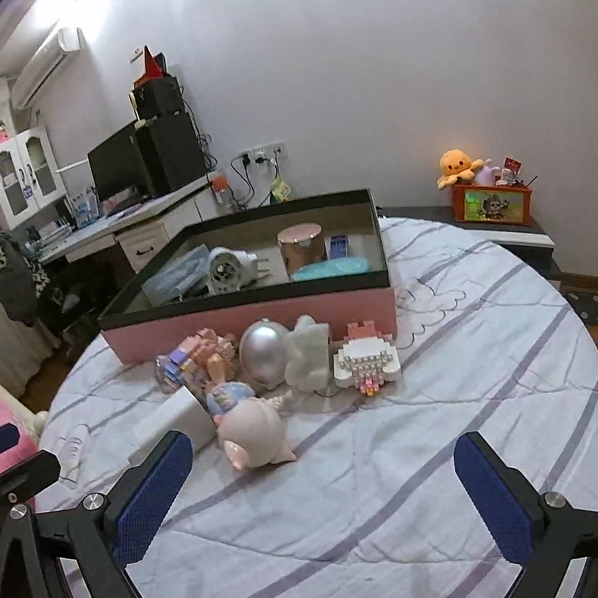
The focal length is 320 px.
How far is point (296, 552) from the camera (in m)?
0.136
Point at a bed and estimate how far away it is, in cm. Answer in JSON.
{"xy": [378, 506], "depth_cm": 14.7}
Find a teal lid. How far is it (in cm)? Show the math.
Position in the image: (332, 266)
Opposite edges: (293, 273), (368, 263)
Apparent span = √((368 − 293)² + (273 − 263)²) = 76 px
Actual span ≈ 6.5 cm
Distance from the camera = focal length × actual span ÷ apparent span = 320 × 6.5 ÷ 76 = 27.4 cm
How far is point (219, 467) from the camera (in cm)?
18.3
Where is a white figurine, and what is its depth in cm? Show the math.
Position in the image: (309, 356)
Opposite edges: (308, 315), (308, 393)
Apparent span = 393 − 315 = 78 px
Actual span ≈ 5.2 cm
Distance from the camera = focal length × actual span ÷ apparent span = 320 × 5.2 ÷ 78 = 21.3 cm
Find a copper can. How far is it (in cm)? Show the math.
Position in the image: (300, 245)
Opposite edges: (281, 253), (324, 241)
Apparent span = √((324 − 281)² + (253 − 241)²) = 45 px
Actual span ≈ 4.4 cm
Distance from the camera = focal length × actual span ÷ apparent span = 320 × 4.4 ÷ 45 = 31.3 cm
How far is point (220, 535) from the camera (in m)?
0.147
